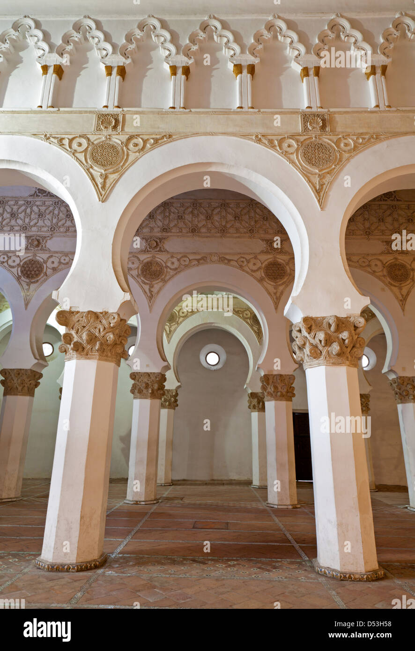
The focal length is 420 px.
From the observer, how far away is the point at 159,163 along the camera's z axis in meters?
4.75

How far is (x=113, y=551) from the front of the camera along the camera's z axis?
14.0 ft

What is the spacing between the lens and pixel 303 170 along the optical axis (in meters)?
4.74

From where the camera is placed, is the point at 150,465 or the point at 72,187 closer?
the point at 72,187

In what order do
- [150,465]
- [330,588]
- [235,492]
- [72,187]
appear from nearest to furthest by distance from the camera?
[330,588]
[72,187]
[150,465]
[235,492]

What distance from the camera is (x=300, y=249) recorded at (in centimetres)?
461

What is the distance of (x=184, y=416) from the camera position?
44.3 feet

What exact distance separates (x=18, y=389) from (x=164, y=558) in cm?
476

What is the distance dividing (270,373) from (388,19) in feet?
17.7

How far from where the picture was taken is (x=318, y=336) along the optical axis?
13.6 ft

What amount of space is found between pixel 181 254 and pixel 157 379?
95.5 inches

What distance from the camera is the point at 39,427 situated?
13.1 meters

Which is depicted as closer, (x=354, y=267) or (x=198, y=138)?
(x=198, y=138)

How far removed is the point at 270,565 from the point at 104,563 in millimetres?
1548

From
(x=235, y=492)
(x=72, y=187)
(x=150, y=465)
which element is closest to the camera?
(x=72, y=187)

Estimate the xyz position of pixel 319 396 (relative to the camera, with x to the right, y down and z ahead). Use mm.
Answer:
(1087, 687, 4078)

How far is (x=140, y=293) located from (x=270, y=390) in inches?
117

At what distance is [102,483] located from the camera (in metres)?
3.93

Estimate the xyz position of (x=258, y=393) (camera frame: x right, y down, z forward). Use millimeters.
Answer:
(1271, 1693, 10531)

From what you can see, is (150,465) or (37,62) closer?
(37,62)

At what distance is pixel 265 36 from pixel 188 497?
26.6 ft

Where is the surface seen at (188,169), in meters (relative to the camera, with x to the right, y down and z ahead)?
(-0.21, -1.79, 4.84)

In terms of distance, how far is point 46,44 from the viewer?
520cm
